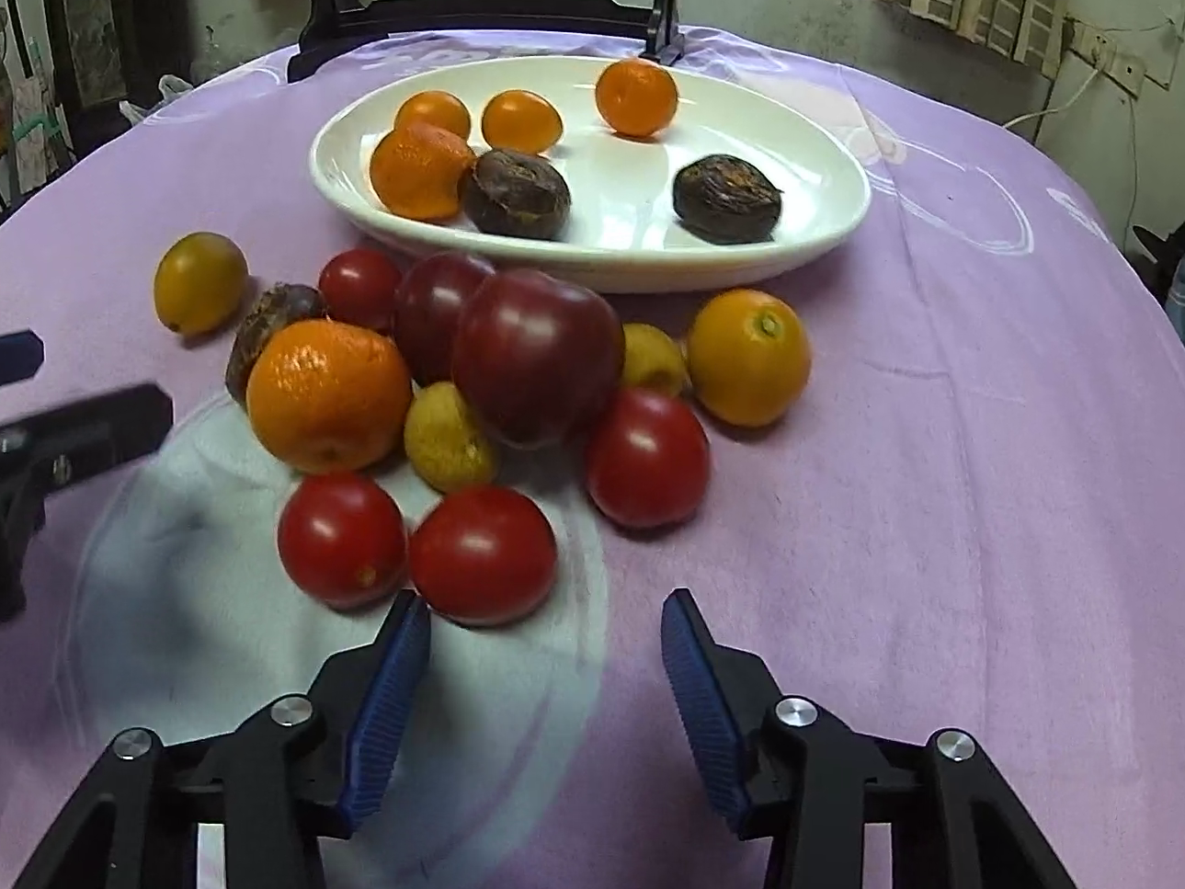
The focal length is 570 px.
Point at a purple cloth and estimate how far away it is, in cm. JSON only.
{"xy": [995, 529], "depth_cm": 13.4}
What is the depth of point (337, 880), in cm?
8.8
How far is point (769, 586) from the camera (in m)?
0.129
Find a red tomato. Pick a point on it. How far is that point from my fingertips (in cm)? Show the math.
Where the fingertips would meet: pixel (551, 616), depth: about 12.9 cm
Red tomato: pixel (484, 557), depth: about 11.2 cm
Ahead = object depth - fingertip depth = 11.2 - 12.9 = -1.7 cm
Right of the fingertips: about -1.3 cm
Down from the fingertips: about -1.7 cm
Straight-line distance = sqrt(ahead^2 + right^2 + down^2) = sqrt((-1.7)^2 + (-1.3)^2 + (-1.7)^2) = 2.7 cm
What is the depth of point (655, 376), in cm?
14.7
